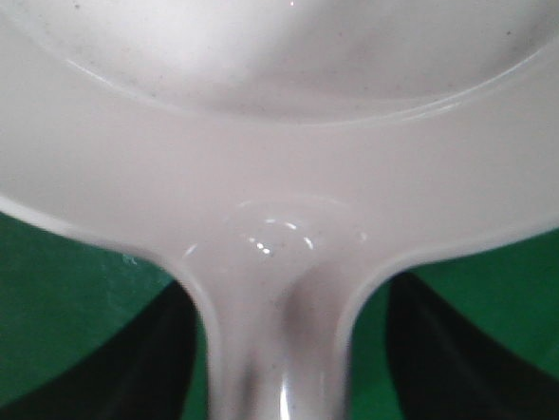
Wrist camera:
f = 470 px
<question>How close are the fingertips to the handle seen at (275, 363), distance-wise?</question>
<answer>Something like 2.6cm.</answer>
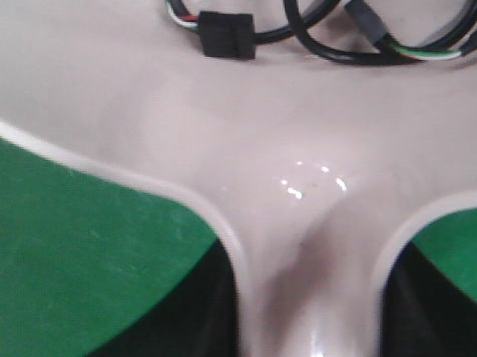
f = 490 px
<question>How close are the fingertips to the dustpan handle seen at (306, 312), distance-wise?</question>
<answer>Something like 2.5cm.</answer>
